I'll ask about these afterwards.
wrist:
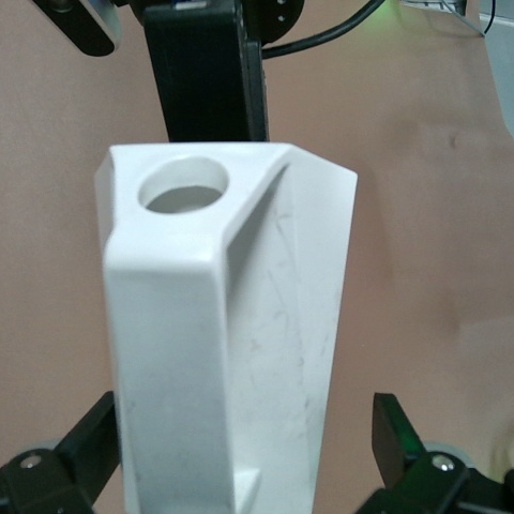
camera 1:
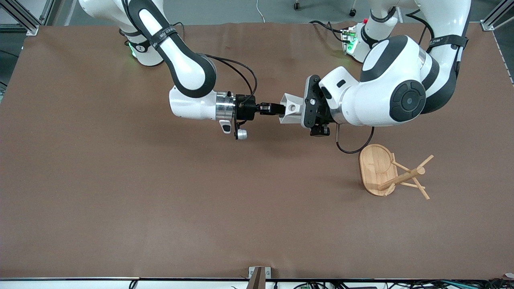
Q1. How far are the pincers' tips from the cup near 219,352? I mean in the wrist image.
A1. approx. 0.085 m

